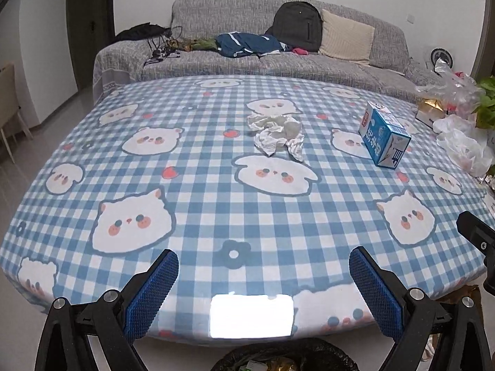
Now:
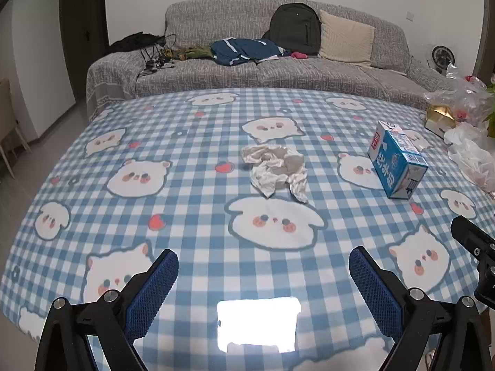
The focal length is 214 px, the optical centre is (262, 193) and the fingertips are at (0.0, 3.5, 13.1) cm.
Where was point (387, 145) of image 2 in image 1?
[374, 121]
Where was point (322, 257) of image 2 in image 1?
[316, 203]
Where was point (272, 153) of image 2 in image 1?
[274, 121]
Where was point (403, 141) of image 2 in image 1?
[388, 118]
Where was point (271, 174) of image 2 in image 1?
[273, 138]
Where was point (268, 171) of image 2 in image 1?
[269, 135]
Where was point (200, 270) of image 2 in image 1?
[208, 208]
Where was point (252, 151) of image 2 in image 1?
[256, 120]
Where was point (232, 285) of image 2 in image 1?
[237, 220]
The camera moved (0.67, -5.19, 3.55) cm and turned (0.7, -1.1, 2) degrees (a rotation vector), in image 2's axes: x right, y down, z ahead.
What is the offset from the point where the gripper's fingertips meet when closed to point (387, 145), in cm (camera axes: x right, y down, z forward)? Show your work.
In image 1: (374, 121)
Lens distortion: too large to triangulate
Depth: about 26.5 cm
Right of the camera: about 17.9 cm
Down from the camera: about -7.0 cm
Offset = (right, down, depth) - fingertips = (17.9, -7.0, 26.5) - (0.0, 3.5, 13.1) = (17.9, -10.5, 13.4) cm
Would the fingertips close on that exact spot? no
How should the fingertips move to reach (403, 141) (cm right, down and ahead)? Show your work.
In image 1: (388, 118)
Lens distortion: too large to triangulate
Depth: about 24.6 cm
Right of the camera: about 19.6 cm
Down from the camera: about -7.2 cm
Offset = (right, down, depth) - fingertips = (19.6, -7.2, 24.6) - (0.0, 3.5, 13.1) = (19.6, -10.7, 11.5) cm
Would the fingertips close on that exact spot? no
